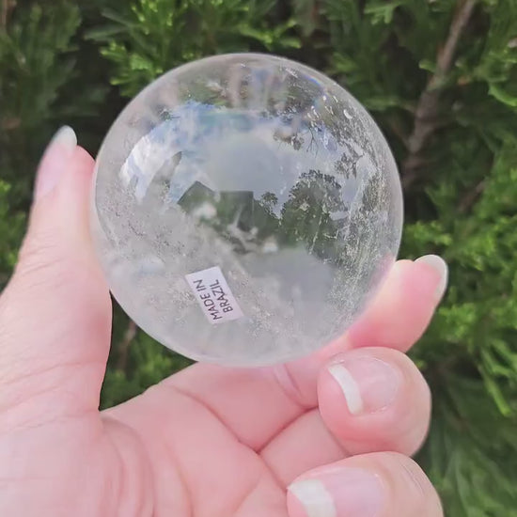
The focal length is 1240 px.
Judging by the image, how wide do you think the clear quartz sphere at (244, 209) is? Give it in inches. Approximately 2.2 inches.
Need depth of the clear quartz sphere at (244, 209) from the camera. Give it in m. Approximately 0.219 metres.
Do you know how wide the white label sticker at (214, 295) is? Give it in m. Approximately 0.006 metres.
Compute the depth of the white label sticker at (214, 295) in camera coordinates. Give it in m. Approximately 0.225 metres.
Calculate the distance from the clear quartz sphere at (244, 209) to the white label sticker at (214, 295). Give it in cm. Approximately 1.7 centimetres.
